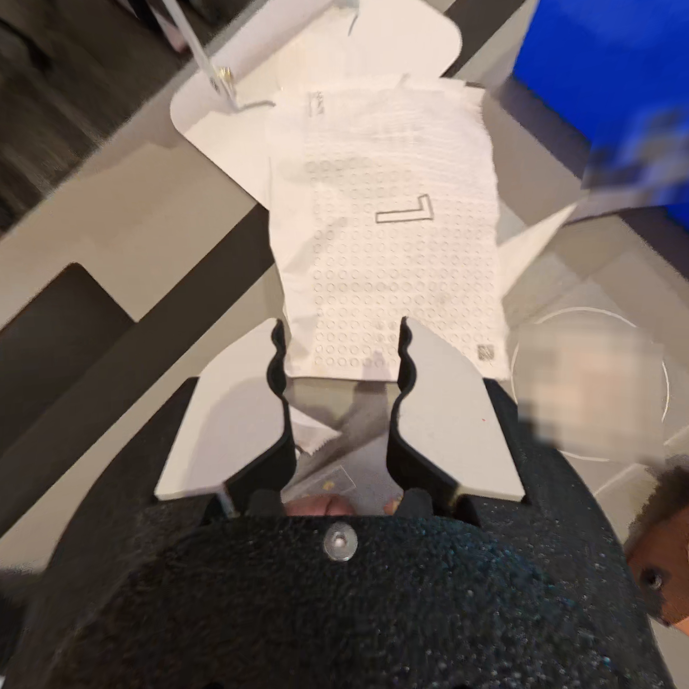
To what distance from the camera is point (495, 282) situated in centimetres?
20.8

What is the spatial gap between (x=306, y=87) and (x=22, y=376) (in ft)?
1.047

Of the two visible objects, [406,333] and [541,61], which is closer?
[406,333]

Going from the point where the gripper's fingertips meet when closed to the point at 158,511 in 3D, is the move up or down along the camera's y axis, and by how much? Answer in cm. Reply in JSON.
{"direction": "down", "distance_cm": 4.4}

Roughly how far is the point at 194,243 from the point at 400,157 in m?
0.176

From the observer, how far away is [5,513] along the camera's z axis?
225 mm

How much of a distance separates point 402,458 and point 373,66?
32.0 centimetres

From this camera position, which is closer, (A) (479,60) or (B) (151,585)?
(B) (151,585)

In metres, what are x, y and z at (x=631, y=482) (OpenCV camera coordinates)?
(0.202, 0.097, 0.204)

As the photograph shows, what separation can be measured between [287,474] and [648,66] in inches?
11.79

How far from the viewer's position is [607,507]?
0.666 feet

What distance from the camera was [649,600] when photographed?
0.580 feet

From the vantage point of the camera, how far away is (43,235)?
0.827 feet

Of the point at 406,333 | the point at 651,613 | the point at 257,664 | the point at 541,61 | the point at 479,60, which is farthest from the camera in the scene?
the point at 479,60

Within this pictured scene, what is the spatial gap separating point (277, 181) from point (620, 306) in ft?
0.864

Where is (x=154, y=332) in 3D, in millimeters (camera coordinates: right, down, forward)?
(-156, -10, 236)

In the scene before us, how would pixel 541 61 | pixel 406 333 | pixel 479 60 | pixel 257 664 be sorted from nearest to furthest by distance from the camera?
pixel 257 664 < pixel 406 333 < pixel 541 61 < pixel 479 60

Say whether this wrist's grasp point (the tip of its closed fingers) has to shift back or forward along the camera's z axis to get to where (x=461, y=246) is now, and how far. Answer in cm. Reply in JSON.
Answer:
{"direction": "forward", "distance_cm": 5.9}

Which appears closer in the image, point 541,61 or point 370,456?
point 370,456

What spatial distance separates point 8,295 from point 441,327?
1.182ft

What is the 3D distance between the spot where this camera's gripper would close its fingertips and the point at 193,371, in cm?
15.2

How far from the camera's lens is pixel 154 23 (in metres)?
1.253

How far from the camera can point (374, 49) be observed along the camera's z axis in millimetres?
250

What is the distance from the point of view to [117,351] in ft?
0.774

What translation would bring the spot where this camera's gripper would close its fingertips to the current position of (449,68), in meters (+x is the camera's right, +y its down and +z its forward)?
(0.090, -0.226, 0.105)

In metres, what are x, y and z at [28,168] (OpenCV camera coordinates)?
(-1.341, -0.745, 1.226)

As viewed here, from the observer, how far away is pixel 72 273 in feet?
0.808
